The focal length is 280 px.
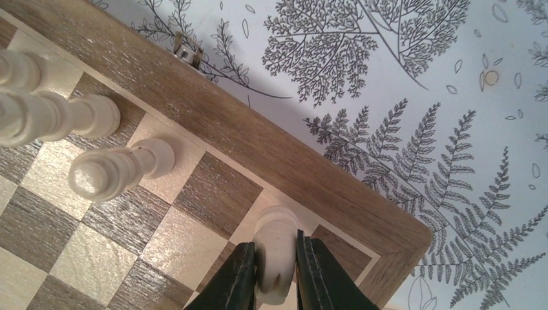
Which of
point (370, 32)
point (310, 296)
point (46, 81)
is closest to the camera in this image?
point (310, 296)

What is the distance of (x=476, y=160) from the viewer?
150 millimetres

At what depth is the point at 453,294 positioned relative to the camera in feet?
0.53

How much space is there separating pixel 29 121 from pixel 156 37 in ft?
0.27

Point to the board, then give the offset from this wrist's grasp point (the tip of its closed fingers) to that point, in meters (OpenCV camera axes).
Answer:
[258, 138], offset (-0.009, -0.042, 0.027)

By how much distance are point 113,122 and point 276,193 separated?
76 millimetres

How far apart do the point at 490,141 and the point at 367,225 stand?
8.7cm

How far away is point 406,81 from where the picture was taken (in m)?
0.14

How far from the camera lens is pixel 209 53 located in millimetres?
140

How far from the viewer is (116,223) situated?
0.412ft

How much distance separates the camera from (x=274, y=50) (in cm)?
14.1

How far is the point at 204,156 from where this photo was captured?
0.12m

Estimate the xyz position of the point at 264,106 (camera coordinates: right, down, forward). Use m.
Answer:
(-0.005, -0.027, 0.144)

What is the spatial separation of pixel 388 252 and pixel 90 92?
0.15m

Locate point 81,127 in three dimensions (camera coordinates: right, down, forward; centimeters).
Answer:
(-7.0, -1.1, 9.9)

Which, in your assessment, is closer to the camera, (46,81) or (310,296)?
(310,296)

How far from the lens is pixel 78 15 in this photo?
113mm

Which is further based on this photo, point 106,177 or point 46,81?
point 46,81
